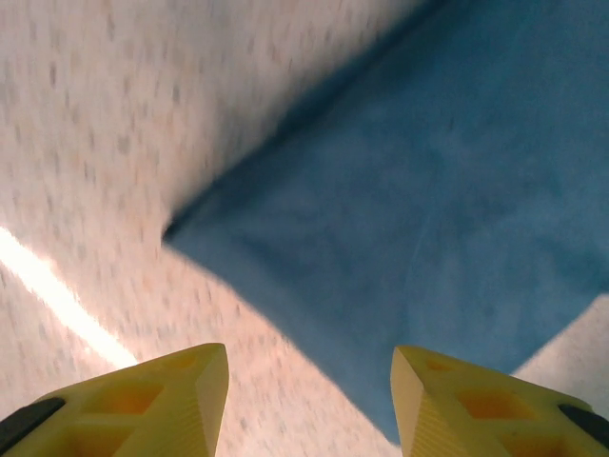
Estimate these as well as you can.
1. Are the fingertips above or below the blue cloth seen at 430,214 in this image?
Below.
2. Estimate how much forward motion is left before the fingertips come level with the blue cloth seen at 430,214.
Roughly 8.1 centimeters.
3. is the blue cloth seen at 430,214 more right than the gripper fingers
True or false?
True.
